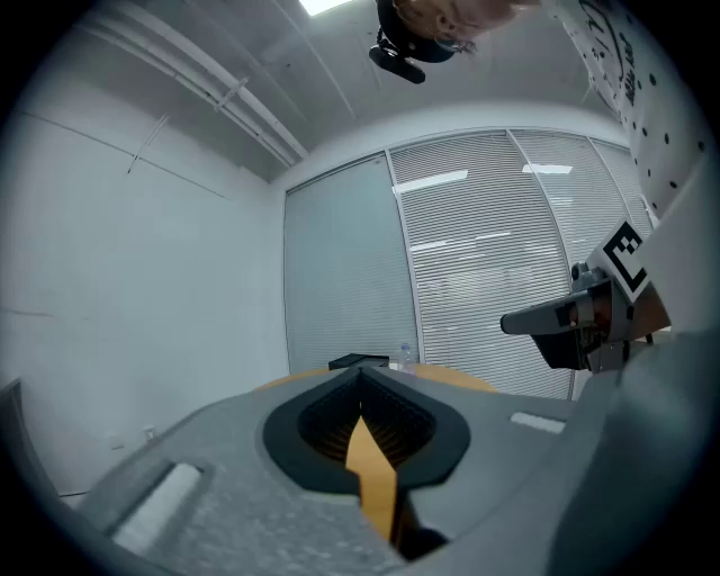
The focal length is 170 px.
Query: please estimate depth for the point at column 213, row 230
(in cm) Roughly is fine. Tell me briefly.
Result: 112 centimeters, roughly.
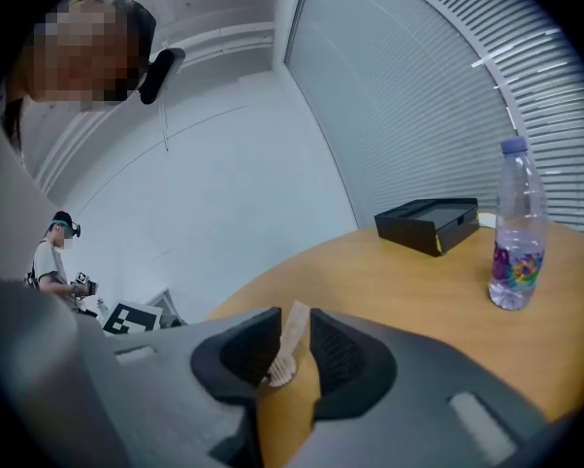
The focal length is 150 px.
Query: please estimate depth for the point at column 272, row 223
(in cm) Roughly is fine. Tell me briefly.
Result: 132 centimeters, roughly.
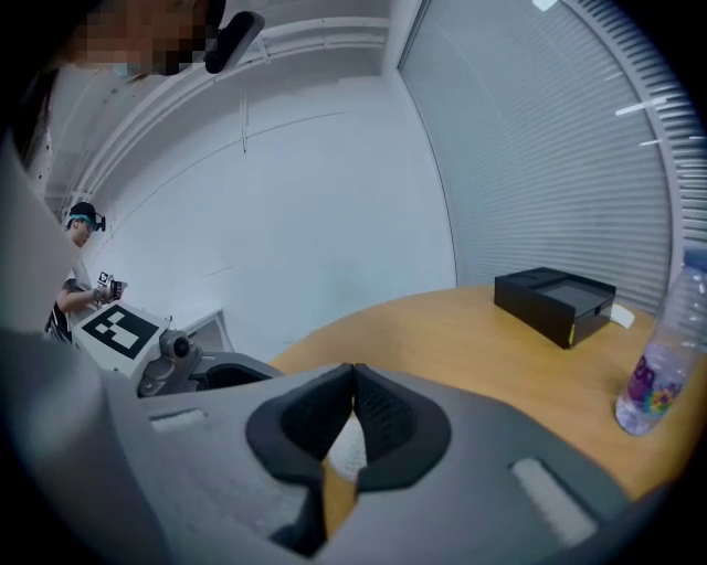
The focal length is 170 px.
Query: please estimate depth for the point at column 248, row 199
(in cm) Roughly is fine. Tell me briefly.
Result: 114 centimeters, roughly.
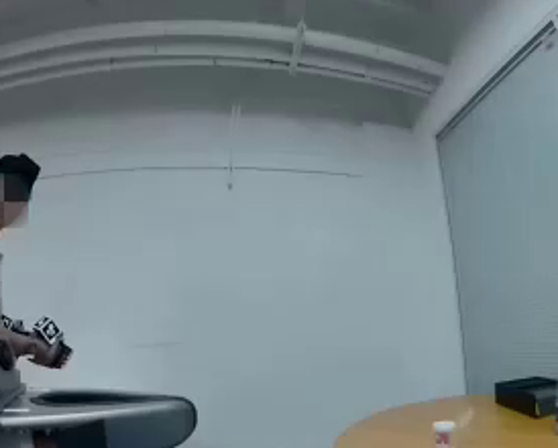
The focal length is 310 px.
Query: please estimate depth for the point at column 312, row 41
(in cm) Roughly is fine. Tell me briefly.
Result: 188 centimeters, roughly.
